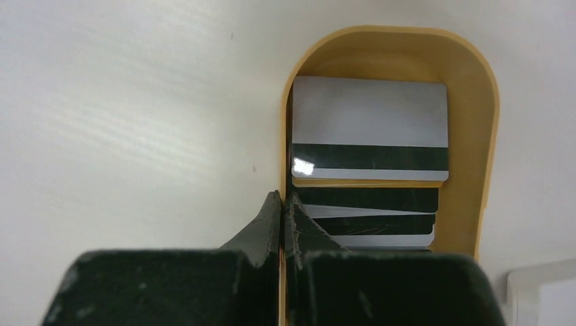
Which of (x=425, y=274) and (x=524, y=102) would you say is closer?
(x=425, y=274)

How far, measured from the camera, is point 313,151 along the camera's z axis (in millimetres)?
153

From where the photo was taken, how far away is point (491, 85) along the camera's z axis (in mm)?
146

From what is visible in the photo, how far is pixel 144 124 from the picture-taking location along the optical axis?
0.160 m

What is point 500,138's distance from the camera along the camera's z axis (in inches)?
7.55

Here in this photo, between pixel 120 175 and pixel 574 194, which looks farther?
pixel 574 194

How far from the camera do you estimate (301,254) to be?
7.3 cm

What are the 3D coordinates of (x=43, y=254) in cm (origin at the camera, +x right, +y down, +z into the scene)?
(-13.8, 5.1, 16.5)

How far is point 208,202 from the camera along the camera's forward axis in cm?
17.3

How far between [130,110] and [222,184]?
0.210 ft

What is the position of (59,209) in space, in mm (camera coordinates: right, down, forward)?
(-127, 25, 162)

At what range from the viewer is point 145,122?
0.160m

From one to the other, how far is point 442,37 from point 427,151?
2.26 inches

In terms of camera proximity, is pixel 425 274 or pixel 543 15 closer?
pixel 425 274

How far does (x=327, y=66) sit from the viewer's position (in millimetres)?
161

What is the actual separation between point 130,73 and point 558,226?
0.981ft

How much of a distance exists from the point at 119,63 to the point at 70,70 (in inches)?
0.97
